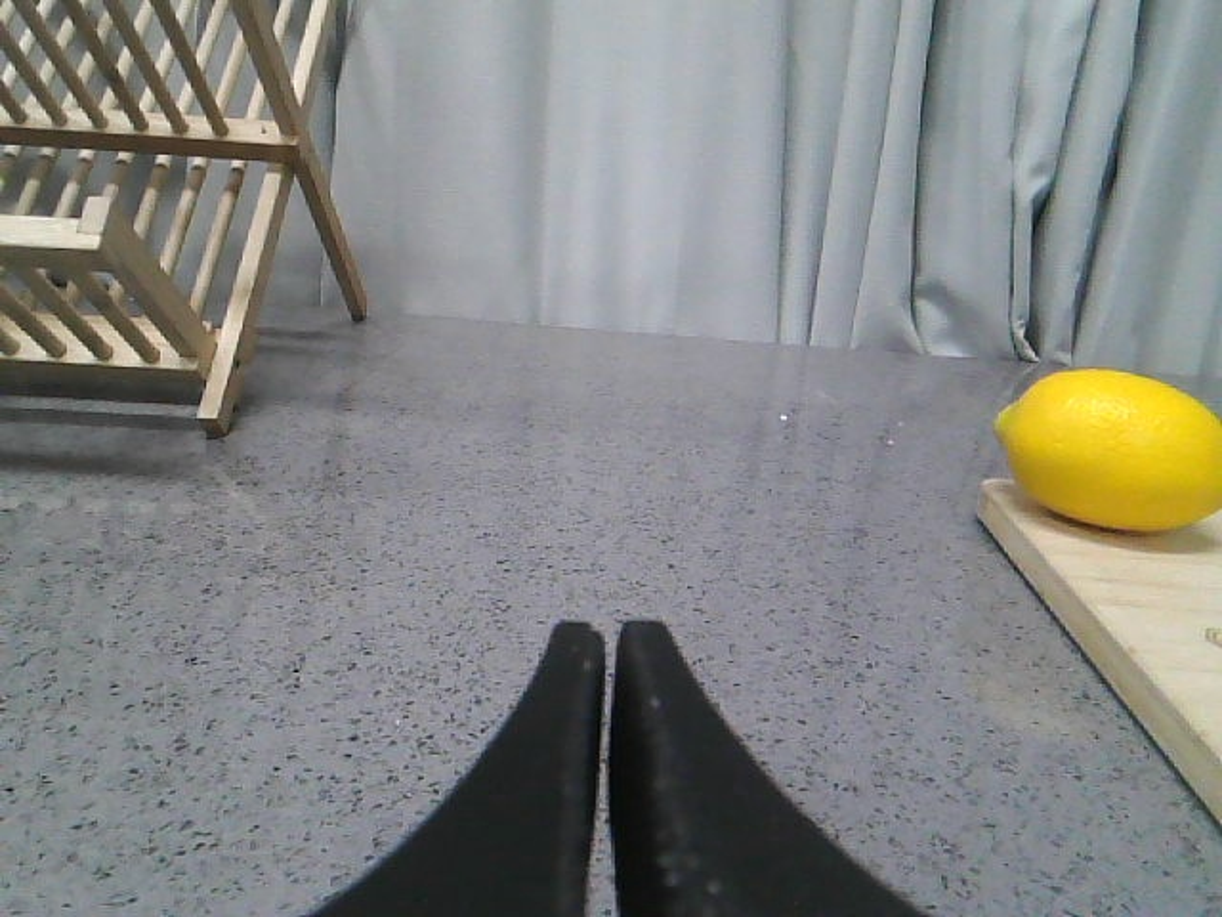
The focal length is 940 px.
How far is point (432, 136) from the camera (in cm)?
72.6
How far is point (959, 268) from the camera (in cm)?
74.1
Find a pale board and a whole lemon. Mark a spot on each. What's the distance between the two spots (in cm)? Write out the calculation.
Pale board: pixel (1135, 597), depth ≈ 33.2 cm
Whole lemon: pixel (1110, 447), depth ≈ 36.4 cm
Gap in the image plane ≈ 5.2 cm
Depth gap = 36.4 − 33.2 = 3.2 cm
Straight-line distance = √(gap in the image plane² + depth gap²) = √(5.2² + 3.2²) = 6.1 cm
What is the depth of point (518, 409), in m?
0.549
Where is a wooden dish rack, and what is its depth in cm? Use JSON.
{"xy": [134, 256], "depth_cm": 38.9}
